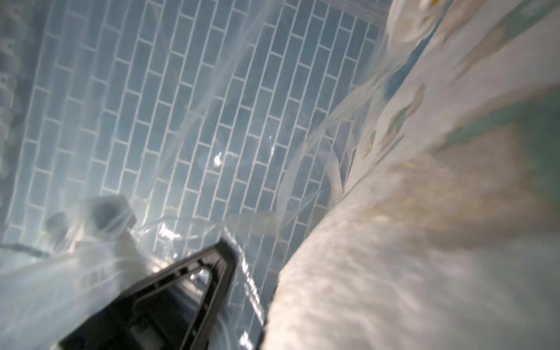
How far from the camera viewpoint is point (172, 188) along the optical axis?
54.6 cm

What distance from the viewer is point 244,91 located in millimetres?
544

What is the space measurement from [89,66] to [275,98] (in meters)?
0.476

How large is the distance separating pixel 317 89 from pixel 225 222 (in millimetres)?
446

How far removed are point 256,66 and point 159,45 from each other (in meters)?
0.253

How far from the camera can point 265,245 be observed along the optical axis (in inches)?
23.20

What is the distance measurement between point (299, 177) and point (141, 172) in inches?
17.20

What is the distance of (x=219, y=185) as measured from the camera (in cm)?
55.9

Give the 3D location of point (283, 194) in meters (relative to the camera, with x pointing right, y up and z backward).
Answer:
(0.005, -0.039, -0.581)

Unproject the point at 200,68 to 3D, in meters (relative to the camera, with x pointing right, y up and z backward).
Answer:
(-0.219, 0.281, -0.527)

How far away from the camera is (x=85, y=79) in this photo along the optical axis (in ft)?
1.638

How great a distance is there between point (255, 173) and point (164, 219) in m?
0.282

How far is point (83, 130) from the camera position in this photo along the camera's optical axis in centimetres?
50.8

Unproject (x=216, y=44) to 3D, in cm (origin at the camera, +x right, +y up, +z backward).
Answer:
(-17.7, 34.0, -52.6)

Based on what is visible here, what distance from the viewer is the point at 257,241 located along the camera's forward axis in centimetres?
58.5

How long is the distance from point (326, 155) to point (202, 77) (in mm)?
400

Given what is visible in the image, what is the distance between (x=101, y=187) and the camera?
0.524 meters

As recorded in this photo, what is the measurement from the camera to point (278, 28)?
539 mm
